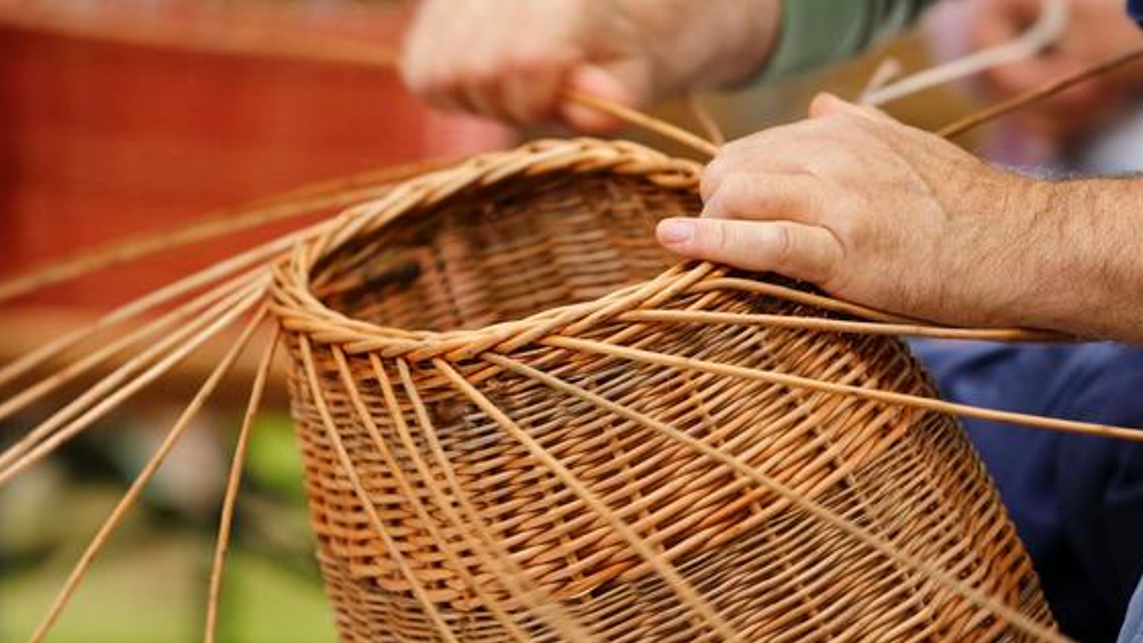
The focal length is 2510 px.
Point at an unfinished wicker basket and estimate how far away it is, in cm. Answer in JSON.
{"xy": [623, 448], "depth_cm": 105.5}
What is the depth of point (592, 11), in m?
1.306
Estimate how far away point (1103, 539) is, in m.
1.225
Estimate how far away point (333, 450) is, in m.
1.096
